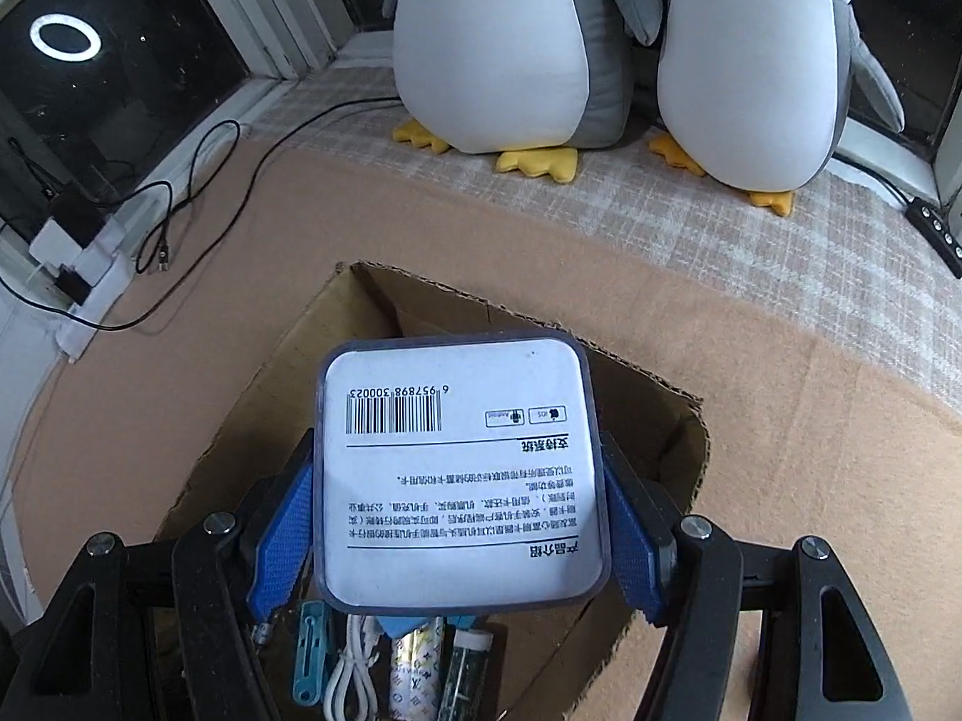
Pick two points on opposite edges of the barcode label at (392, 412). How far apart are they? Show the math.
Real size ≈ 2.2 cm
Edge pixels: (346, 414), (440, 410)
Size in pixels = √((440 − 346)² + (414 − 410)²) = 94 px
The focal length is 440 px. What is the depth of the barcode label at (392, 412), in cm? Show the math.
Depth = focal length × real size ÷ size in pixels = 440 × 2.2 ÷ 94 = 10.3 cm
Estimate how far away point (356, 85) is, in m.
0.424
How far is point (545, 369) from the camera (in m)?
0.099
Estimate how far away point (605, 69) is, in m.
0.226
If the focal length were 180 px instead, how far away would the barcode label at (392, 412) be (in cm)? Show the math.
Depth = focal length × real size ÷ size in pixels = 180 × 2.2 ÷ 94 = 4.2 cm
